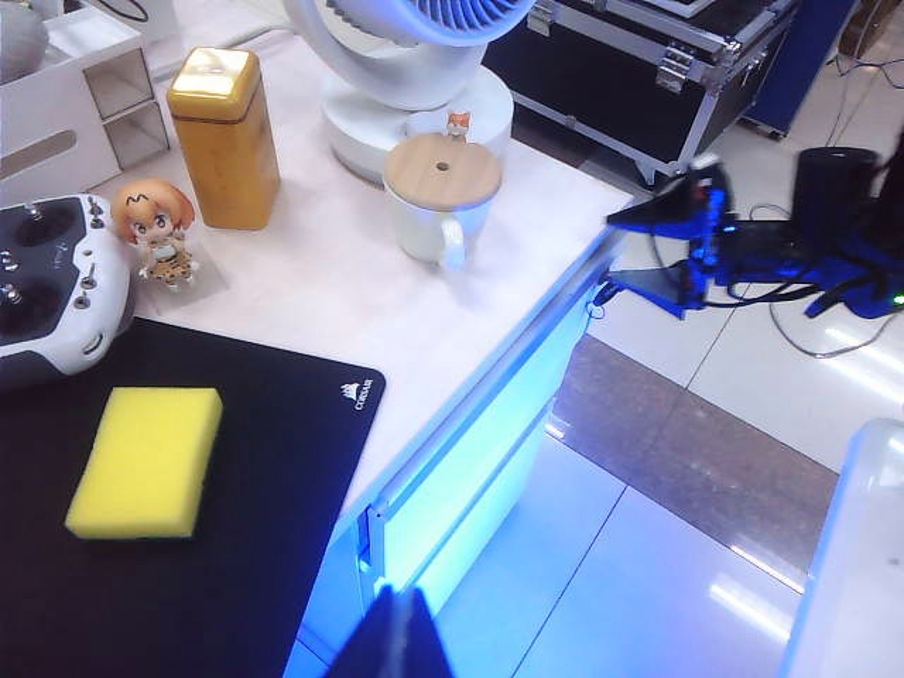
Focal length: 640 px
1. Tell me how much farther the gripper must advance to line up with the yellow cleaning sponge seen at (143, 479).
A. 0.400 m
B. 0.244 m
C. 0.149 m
B. 0.244 m
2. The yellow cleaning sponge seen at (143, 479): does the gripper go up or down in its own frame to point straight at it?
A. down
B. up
A. down
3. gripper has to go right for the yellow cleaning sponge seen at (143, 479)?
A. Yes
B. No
B. No
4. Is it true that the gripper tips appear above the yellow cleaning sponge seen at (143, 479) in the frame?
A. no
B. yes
A. no
